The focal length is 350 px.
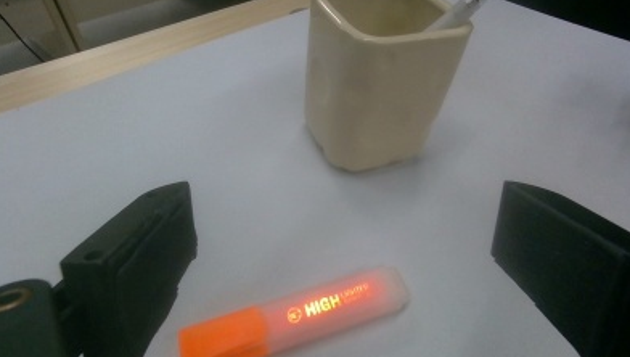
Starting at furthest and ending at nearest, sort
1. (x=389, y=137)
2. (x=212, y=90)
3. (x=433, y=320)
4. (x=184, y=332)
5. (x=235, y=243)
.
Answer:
(x=212, y=90) > (x=389, y=137) > (x=235, y=243) > (x=433, y=320) > (x=184, y=332)

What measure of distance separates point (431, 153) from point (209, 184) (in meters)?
0.176

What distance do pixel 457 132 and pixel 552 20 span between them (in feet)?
1.059

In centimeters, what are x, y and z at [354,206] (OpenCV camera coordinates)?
(2.7, 1.9, 24.3)

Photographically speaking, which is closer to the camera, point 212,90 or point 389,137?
point 389,137

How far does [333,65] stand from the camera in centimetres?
20.5

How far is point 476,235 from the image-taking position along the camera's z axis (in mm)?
236

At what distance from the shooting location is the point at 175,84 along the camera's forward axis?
0.318 m

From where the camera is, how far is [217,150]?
10.55 inches

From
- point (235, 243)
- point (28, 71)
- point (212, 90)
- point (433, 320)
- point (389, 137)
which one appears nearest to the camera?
point (433, 320)

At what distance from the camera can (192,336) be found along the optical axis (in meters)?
0.166

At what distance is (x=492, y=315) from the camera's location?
0.200 meters

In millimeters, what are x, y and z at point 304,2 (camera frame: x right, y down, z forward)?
(-16, -262, 514)

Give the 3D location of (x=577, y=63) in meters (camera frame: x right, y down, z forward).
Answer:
(0.304, -0.133, 0.405)

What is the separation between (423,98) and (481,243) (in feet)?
0.337

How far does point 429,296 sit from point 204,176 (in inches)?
6.65

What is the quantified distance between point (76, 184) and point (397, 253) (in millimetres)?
222

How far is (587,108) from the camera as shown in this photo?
347mm

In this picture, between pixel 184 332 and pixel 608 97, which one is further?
pixel 608 97

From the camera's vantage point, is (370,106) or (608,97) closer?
(370,106)

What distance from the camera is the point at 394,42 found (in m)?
0.180

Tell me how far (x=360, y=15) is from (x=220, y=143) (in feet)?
0.461

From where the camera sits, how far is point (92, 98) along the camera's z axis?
29.6cm
